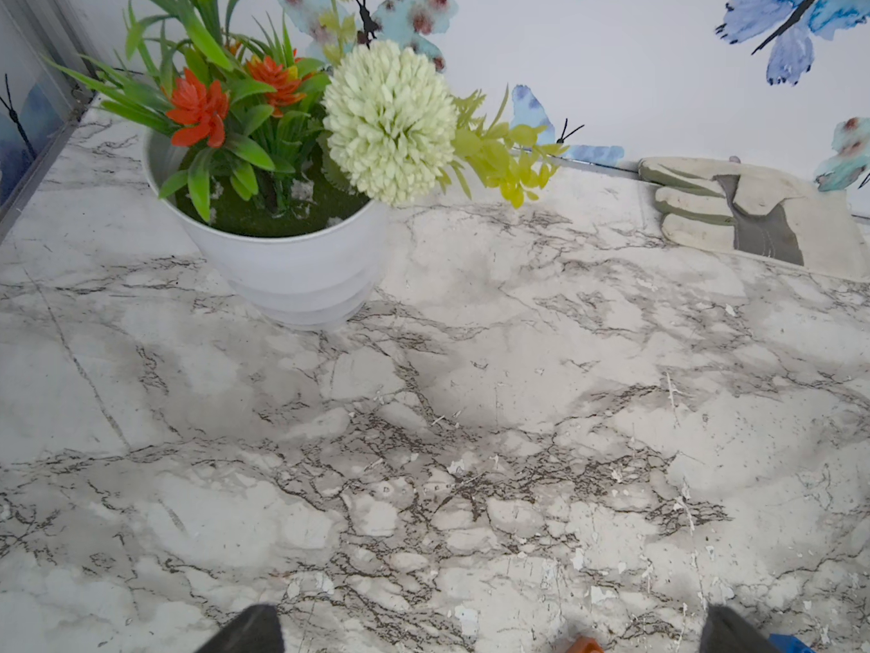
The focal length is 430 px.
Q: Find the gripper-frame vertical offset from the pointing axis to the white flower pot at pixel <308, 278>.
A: Up: 0.024 m.
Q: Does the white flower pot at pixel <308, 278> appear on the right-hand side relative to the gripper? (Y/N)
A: N.
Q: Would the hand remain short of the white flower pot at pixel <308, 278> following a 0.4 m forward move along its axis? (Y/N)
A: N.
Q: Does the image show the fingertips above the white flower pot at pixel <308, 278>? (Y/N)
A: N.
